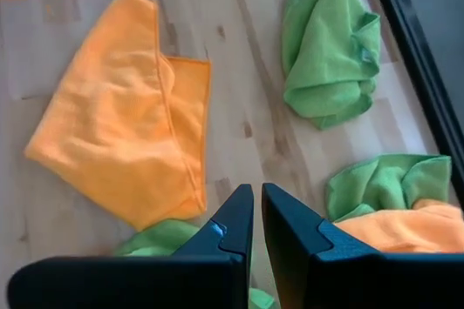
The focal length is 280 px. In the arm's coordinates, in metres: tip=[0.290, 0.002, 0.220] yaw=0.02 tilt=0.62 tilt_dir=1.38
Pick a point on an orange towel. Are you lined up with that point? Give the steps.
Orange towel: at (118, 139)
Spot straight below the gripper: (216, 215)
Offset right in the image ≈ -0.110 m
Offset up in the image ≈ 0.078 m
Image right, in the arm's axes = (cos(yaw), sin(yaw)) = (cos(0.02), sin(0.02)) = (1.000, 0.020)
Image up, in the arm's axes = (-sin(yaw), cos(yaw)) = (-0.020, 1.000)
Move = offset right × image right + offset up × image up = -0.110 × (1.000, 0.020) + 0.078 × (-0.020, 1.000) = (-0.112, 0.076) m
Target = tip + move = (0.290, 0.002) + (-0.112, 0.076) = (0.178, 0.078) m
Distance to move = √((-0.112)² + 0.076²) = 0.135 m
Lined up (within 0.02 m)? 0.135 ≥ 0.02, so no
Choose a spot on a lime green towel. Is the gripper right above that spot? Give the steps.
Lime green towel: at (160, 239)
Spot straight below the gripper: (216, 215)
Offset right in the image ≈ -0.061 m
Offset up in the image ≈ -0.027 m
Image right, in the arm's axes = (cos(yaw), sin(yaw)) = (cos(0.02), sin(0.02)) = (1.000, 0.020)
Image up, in the arm's axes = (-sin(yaw), cos(yaw)) = (-0.020, 1.000)
Move = offset right × image right + offset up × image up = -0.061 × (1.000, 0.020) + (-0.027) × (-0.020, 1.000) = (-0.060, -0.028) m
Target = tip + move = (0.290, 0.002) + (-0.060, -0.028) = (0.230, -0.026) m
Distance to move = √((-0.060)² + (-0.028)²) = 0.066 m
Lined up (within 0.02 m)? 0.066 ≥ 0.02, so no
